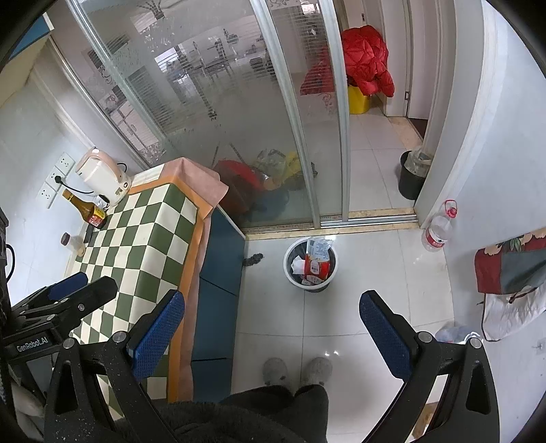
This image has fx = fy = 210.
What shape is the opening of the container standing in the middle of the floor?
Round

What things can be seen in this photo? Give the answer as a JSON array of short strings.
["checkered countertop", "white electric kettle", "bottle with a yellow label", "wall outlets", "blue cabinet", "glass sliding door", "red jacket", "black bin", "white bin with packets inside", "clear plastic jug with a red top", "tiled floor", "black gripper fingers", "person's feet"]

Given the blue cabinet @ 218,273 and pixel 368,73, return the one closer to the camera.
The blue cabinet @ 218,273

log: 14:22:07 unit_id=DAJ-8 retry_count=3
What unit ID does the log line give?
DAJ-8

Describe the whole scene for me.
This is a high, wide-angle view of a narrow room with a pale tiled floor, a checkered counter on the left and a sliding glass door at the far end. A bin with some packets in it stands on the floor, and a red jacket hangs beyond the doorway. Black gripper parts reach in from both sides, and someone's legs and feet show at the bottom.

